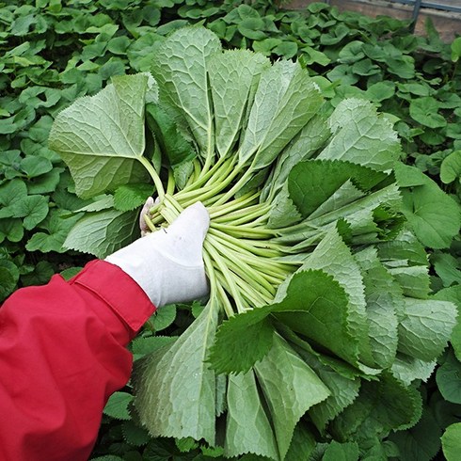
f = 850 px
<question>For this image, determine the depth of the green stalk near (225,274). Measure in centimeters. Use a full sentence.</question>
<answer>The distance between the lens and the green stalk near (225,274) is 96.4 cm.</answer>
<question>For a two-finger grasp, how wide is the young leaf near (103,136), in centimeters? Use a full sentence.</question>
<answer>The estimated width of the young leaf near (103,136) is 15.9 cm.</answer>
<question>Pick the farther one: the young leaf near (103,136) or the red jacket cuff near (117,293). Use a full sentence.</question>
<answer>As for the young leaf near (103,136) and the red jacket cuff near (117,293), the farther away is the young leaf.</answer>
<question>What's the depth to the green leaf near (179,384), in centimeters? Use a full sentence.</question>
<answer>The green leaf near (179,384) has a depth from the camera of 90.8 cm.</answer>
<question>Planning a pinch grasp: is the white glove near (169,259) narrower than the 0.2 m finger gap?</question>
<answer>yes</answer>
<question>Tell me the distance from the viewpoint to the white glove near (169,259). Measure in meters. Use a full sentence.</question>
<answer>From the lens, the white glove near (169,259) is about 0.962 m away.</answer>
